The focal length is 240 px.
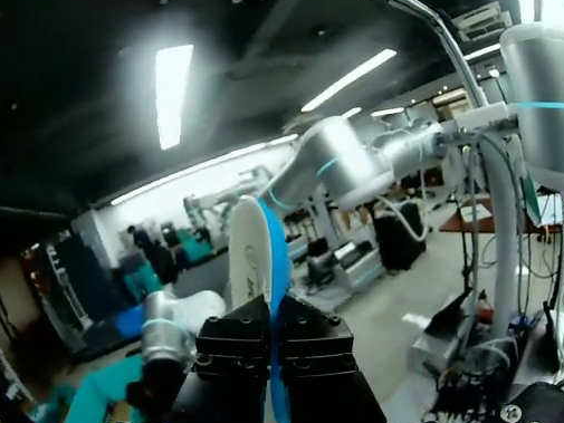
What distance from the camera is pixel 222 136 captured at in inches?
214.57

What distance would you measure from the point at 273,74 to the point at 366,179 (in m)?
4.000

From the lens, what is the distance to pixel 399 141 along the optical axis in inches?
19.58

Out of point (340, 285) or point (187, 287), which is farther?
point (340, 285)

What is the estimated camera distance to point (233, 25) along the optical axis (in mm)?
2115

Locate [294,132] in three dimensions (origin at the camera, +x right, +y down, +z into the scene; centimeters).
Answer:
(34.5, -215.3, 618.8)

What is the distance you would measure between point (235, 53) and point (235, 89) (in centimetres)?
105.6

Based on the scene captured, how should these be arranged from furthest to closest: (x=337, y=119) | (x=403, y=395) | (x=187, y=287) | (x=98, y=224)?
(x=98, y=224) → (x=187, y=287) → (x=403, y=395) → (x=337, y=119)

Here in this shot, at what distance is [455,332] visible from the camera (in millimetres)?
766

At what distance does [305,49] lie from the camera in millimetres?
3234

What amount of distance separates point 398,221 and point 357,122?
5157 millimetres

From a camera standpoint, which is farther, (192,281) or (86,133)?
(86,133)

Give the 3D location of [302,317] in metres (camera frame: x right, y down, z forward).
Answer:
(0.009, 0.044, 0.091)

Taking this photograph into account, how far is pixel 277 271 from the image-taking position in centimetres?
10.7

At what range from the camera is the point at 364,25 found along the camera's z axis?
297.3 centimetres

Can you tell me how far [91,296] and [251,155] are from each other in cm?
510.6

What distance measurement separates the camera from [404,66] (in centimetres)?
460.9
